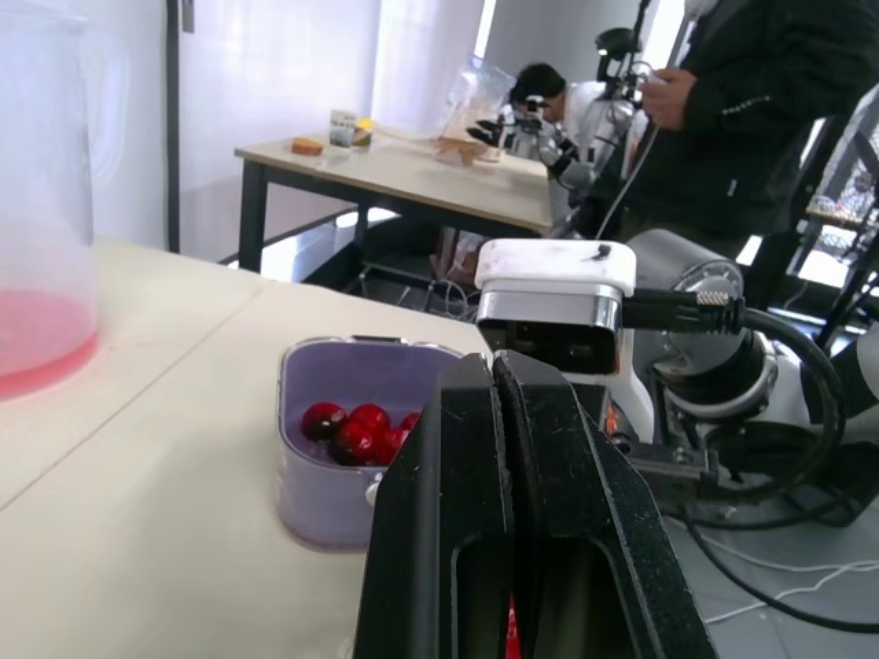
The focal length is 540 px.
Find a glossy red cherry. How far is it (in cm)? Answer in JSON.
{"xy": [324, 418], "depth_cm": 37.9}
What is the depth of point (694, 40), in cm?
102.2
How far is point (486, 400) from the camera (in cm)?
7.3
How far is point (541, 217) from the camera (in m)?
1.285
